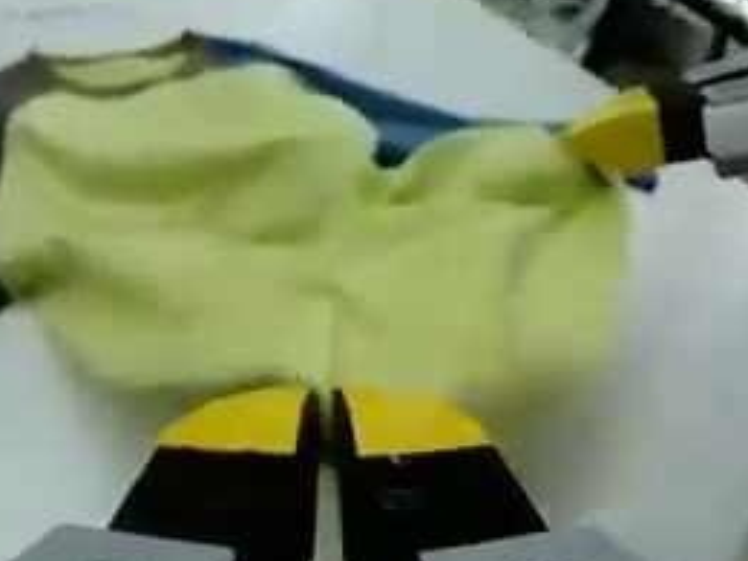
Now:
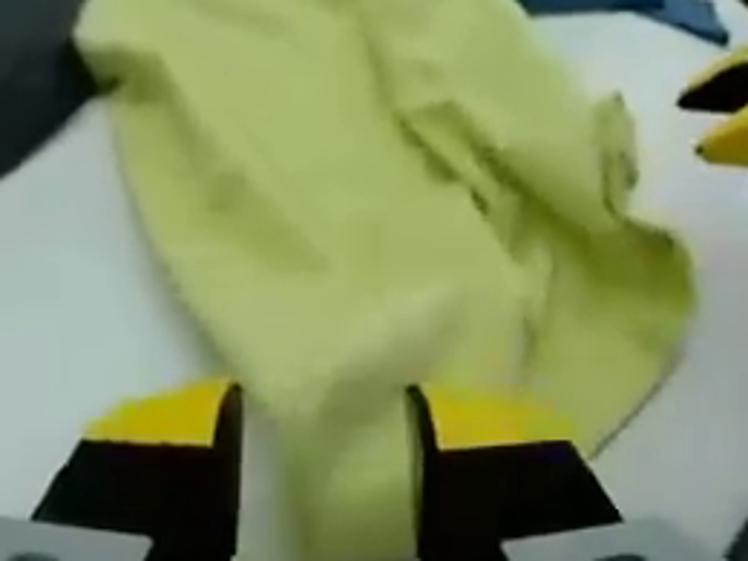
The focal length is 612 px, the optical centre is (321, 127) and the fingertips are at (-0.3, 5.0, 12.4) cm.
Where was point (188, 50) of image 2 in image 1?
[99, 240]
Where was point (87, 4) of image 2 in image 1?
out of view
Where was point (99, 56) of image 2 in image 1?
[4, 262]
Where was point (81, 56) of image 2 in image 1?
out of view
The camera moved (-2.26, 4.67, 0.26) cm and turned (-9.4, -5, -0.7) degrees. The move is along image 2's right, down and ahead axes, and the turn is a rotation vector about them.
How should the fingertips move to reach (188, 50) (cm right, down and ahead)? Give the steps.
In image 1: (99, 240)
Lens distortion: too large to triangulate
Depth ≈ 26.2 cm
Right of the camera = (x - centre x) · depth / focal length = (188 - 321) · 26.2 / 612 = -5.7 cm
Down from the camera = (y - centre y) · depth / focal length = (50 - 127) · 26.2 / 612 = -3.3 cm
From the fingertips = (right, down, depth) - fingertips = (-5.7, -3.3, 26.2) - (-0.3, 5.0, 12.4) = (-5.4, -8.3, 13.8) cm
If I closed now, would that point be between the fingertips? no
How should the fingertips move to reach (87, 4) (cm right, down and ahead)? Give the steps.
In image 1: out of view, so can't triangulate
Depth ≈ 27.9 cm
Right of the camera ≈ -11.4 cm
Down from the camera ≈ -6.0 cm
From the fingertips = (right, down, depth) - fingertips = (-11.4, -6.0, 27.9) - (-0.3, 5.0, 12.4) = (-11.1, -11.0, 15.5) cm
If I closed now, would that point be between the fingertips? no
